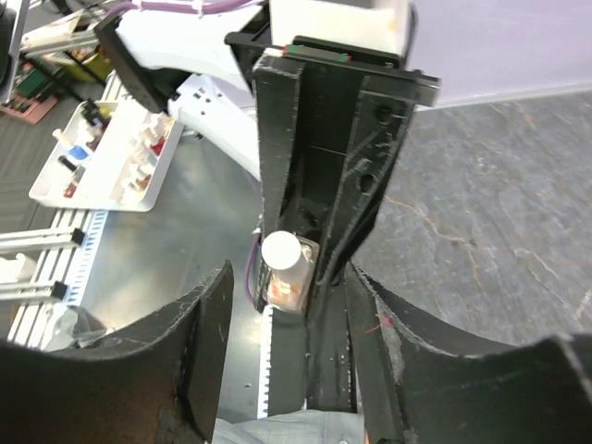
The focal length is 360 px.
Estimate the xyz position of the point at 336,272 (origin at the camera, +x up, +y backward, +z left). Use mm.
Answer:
(-27, -197, -23)

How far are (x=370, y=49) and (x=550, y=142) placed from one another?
0.61m

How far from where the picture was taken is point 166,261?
640mm

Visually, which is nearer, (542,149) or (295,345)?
(295,345)

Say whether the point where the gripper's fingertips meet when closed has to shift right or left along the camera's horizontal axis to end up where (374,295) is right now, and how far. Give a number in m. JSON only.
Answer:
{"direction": "right", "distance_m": 0.026}

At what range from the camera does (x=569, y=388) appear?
0.03 m

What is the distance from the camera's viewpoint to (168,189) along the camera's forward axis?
0.72 metres

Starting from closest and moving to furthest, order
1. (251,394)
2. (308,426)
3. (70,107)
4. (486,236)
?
(308,426) < (251,394) < (486,236) < (70,107)

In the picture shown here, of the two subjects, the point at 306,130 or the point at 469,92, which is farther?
the point at 469,92

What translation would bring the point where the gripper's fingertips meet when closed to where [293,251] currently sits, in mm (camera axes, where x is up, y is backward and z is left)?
(10, 5, -2)

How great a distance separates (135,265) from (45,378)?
66.1 centimetres

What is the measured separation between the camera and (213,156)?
73.9 cm

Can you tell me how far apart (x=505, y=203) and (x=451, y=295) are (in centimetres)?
18.1

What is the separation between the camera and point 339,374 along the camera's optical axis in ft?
1.63

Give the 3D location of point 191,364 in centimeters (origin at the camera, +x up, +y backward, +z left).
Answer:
(-3.5, -8.9, 2.5)

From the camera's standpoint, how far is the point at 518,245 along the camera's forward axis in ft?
1.75

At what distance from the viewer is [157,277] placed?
2.060ft

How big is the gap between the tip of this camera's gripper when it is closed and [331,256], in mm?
35

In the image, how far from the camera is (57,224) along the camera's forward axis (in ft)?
2.41

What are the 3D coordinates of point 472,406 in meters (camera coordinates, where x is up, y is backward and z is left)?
(-0.027, -0.052, -0.026)

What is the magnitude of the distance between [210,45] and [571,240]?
55.1cm

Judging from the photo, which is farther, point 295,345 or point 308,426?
point 295,345

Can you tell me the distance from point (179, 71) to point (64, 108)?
2.32 m

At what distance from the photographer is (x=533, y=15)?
0.59 m

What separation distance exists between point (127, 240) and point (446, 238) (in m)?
0.56

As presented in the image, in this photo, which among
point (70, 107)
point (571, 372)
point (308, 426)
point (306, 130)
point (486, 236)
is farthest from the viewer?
point (70, 107)

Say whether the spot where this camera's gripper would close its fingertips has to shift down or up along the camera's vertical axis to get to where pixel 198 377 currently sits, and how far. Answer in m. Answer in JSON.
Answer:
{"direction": "down", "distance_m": 0.020}
